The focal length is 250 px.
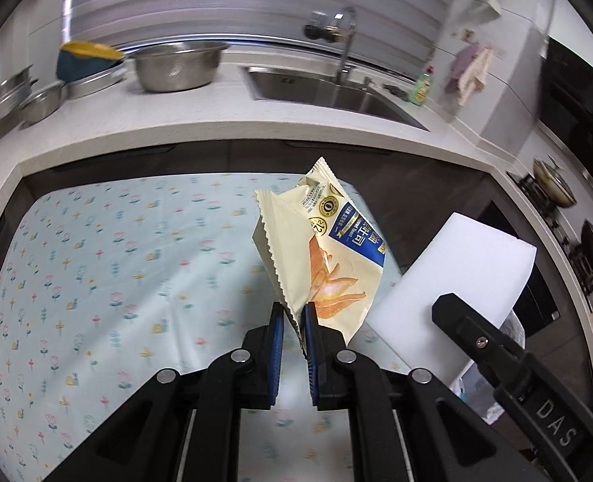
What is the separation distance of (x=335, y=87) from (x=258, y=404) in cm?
101.7

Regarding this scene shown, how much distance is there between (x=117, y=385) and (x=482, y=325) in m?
0.302

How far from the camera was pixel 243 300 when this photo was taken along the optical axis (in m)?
0.264

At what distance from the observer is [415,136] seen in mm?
583

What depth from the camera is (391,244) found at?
102.2 cm

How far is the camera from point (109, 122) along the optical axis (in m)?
0.341

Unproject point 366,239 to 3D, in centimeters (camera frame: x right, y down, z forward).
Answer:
(4.6, -0.1, 15.7)

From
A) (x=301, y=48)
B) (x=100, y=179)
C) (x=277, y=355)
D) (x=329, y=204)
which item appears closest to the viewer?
(x=277, y=355)

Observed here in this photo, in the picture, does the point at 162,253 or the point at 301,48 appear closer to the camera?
the point at 162,253

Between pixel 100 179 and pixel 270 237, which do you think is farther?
pixel 100 179

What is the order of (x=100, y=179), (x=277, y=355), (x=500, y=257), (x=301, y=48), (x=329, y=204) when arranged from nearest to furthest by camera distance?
(x=277, y=355), (x=500, y=257), (x=329, y=204), (x=100, y=179), (x=301, y=48)

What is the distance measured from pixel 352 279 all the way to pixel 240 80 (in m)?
0.669

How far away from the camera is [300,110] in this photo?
48.5 centimetres

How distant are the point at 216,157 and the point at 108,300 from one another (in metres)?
0.342

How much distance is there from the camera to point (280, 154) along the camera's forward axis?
49.6cm

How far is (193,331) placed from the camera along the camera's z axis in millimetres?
228

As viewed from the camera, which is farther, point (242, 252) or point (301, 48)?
point (301, 48)

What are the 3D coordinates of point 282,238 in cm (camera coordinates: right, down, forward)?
(-0.6, -0.1, 10.9)

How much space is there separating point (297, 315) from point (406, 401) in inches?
2.48

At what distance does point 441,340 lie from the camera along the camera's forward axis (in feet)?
0.374

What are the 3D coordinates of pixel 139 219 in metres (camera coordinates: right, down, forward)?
(-0.228, -0.033, 0.303)

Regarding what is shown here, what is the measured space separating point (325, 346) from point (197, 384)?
0.160ft

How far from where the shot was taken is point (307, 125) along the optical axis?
451mm
